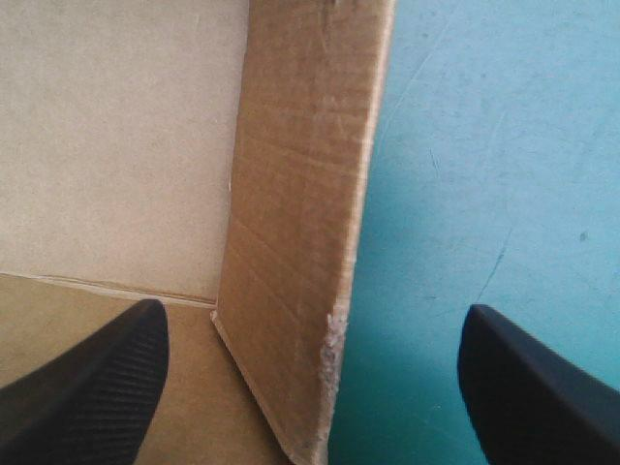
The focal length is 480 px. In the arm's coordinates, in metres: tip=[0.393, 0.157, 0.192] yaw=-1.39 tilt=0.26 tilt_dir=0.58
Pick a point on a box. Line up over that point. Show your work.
Box: at (126, 208)
Spot straight below the gripper: (316, 328)
Offset right in the picture ≈ -0.103 m
Offset up in the picture ≈ 0.017 m
Picture right, in the arm's axes = (cos(yaw), sin(yaw)) = (cos(-1.39), sin(-1.39)) = (0.180, -0.984)
Picture up, in the arm's axes = (-sin(yaw), cos(yaw)) = (0.984, 0.180)
Move = offset right · picture right + offset up · picture up = -0.103 · (0.180, -0.984) + 0.017 · (0.984, 0.180) = (-0.002, 0.104) m
Goal = tip + move = (0.393, 0.157) + (-0.002, 0.104) = (0.391, 0.261) m
Length of the move = √((-0.002)² + 0.104²) = 0.104 m
Lined up already (within 0.02 m)? 0.104 ≥ 0.02, so no
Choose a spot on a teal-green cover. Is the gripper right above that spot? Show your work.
Teal-green cover: at (494, 198)
Spot straight below the gripper: (316, 328)
Offset right in the picture ≈ 0.073 m
Offset up in the picture ≈ 0.027 m
Picture right, in the arm's axes = (cos(yaw), sin(yaw)) = (cos(-1.39), sin(-1.39)) = (0.180, -0.984)
Picture up, in the arm's axes = (-sin(yaw), cos(yaw)) = (0.984, 0.180)
Move = offset right · picture right + offset up · picture up = 0.073 · (0.180, -0.984) + 0.027 · (0.984, 0.180) = (0.040, -0.067) m
Goal = tip + move = (0.393, 0.157) + (0.040, -0.067) = (0.433, 0.090) m
Length of the move = √(0.040² + (-0.067)²) = 0.078 m
Lined up (within 0.02 m)? 0.078 ≥ 0.02, so no
